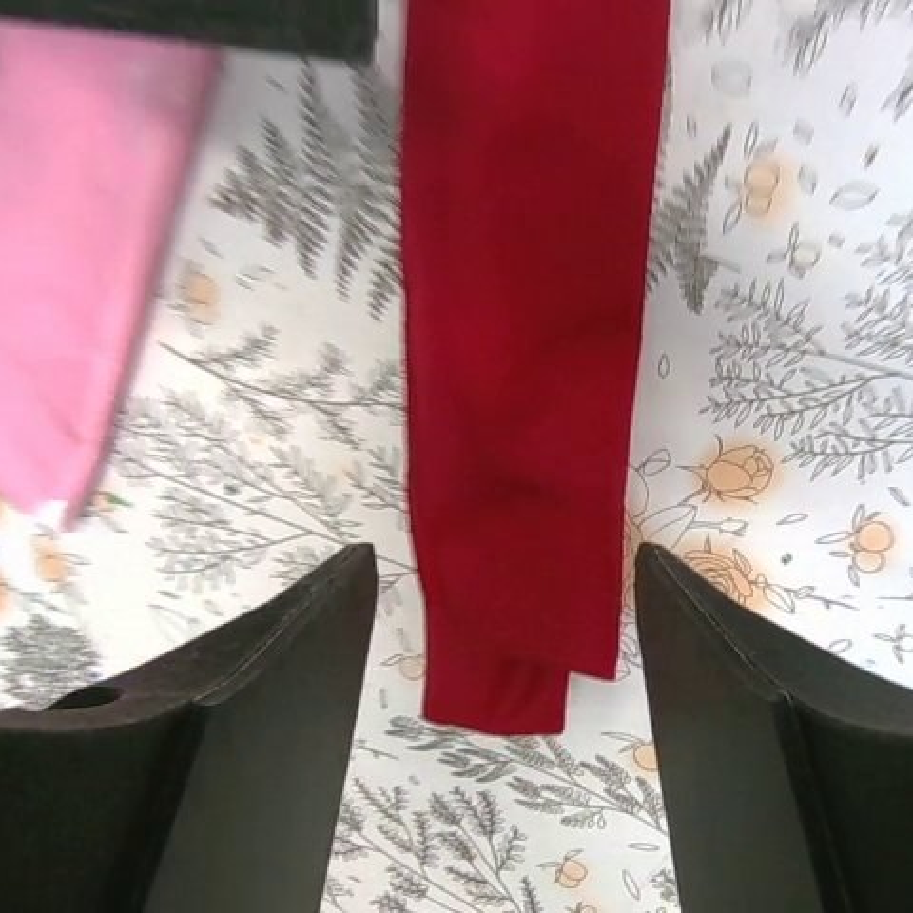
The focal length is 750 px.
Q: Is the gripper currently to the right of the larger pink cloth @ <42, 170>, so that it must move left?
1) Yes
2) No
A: 1)
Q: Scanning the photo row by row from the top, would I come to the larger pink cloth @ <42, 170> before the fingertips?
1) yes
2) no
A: 1)
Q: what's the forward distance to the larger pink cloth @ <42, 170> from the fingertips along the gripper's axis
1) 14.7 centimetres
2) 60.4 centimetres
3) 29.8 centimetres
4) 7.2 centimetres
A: 1)
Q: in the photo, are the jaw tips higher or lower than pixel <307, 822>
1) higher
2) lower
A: 1)
